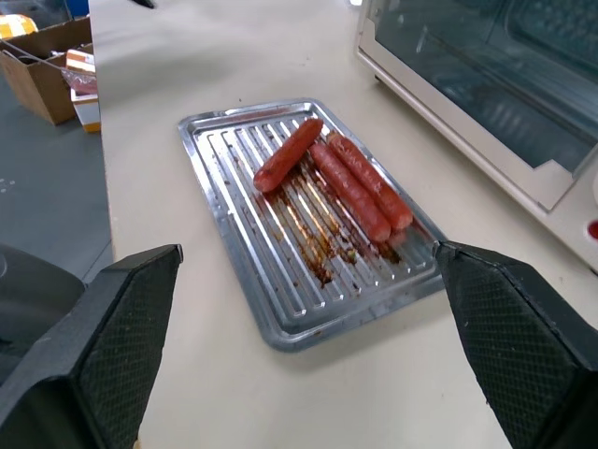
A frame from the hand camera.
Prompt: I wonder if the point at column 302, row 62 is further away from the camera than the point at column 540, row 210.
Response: yes

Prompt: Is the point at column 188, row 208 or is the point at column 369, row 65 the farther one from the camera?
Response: the point at column 369, row 65

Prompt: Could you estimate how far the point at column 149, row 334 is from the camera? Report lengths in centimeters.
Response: approximately 7.8 centimetres

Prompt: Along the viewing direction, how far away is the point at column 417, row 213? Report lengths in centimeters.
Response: approximately 28.0 centimetres

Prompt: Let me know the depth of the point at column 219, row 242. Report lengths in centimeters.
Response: approximately 25.8 centimetres

